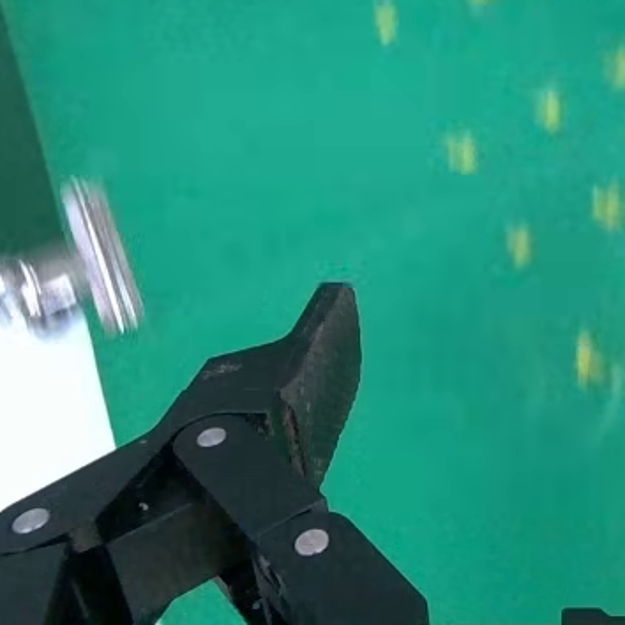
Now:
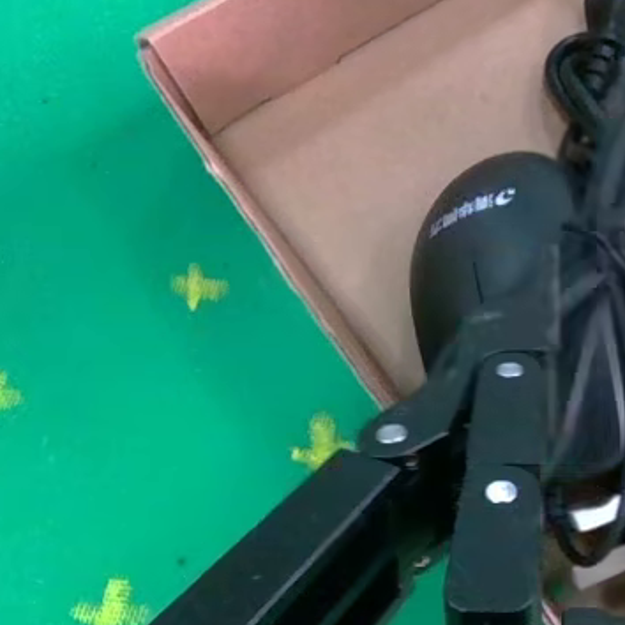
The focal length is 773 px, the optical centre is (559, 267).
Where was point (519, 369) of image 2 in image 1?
on the gripper
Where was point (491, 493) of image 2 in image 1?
on the gripper
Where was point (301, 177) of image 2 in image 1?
out of view
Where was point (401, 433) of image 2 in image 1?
on the gripper
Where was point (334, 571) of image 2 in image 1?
on the gripper
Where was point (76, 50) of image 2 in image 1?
out of view
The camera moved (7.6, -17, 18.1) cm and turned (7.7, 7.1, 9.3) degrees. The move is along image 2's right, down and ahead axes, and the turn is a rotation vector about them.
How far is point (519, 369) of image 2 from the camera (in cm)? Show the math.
Same point in image 1: it moves with the camera, so can't triangulate
Depth by eye ≈ 11.0 cm
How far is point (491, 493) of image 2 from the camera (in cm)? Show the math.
Same point in image 1: it moves with the camera, so can't triangulate
Depth by eye ≈ 8.5 cm
